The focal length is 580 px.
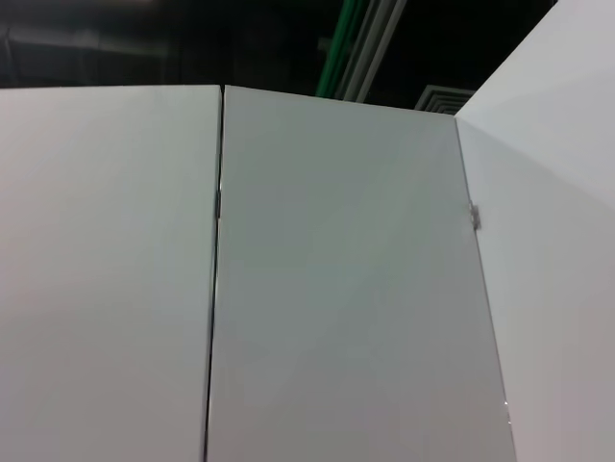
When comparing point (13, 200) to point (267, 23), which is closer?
point (13, 200)

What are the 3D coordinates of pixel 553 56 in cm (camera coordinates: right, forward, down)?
(33.3, 81.5, -24.4)

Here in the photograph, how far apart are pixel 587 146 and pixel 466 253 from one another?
25.6 cm

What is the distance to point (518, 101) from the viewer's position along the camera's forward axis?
883 mm

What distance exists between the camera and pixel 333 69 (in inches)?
122.27

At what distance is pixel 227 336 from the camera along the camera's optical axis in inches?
31.14

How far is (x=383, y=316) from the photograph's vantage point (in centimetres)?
84.6

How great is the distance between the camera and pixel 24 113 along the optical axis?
35.54 inches

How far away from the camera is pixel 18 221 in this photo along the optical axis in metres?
0.825

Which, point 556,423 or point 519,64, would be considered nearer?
point 556,423

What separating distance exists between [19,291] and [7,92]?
34.1 centimetres

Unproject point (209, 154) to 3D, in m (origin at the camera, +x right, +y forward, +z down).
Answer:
(-0.163, 0.914, -0.122)

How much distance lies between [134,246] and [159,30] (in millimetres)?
2455

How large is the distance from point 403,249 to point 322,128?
248 millimetres

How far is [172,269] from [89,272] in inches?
4.31

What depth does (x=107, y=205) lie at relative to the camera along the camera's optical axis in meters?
0.852

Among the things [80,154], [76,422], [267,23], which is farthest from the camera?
[267,23]

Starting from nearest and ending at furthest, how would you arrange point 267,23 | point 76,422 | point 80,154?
point 76,422 → point 80,154 → point 267,23

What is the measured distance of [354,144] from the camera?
0.977 metres

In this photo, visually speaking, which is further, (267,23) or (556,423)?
(267,23)

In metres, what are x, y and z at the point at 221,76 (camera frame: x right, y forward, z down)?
(-0.517, 3.265, -0.872)

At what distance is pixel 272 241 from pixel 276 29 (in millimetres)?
2427

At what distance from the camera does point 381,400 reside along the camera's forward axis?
0.787 metres
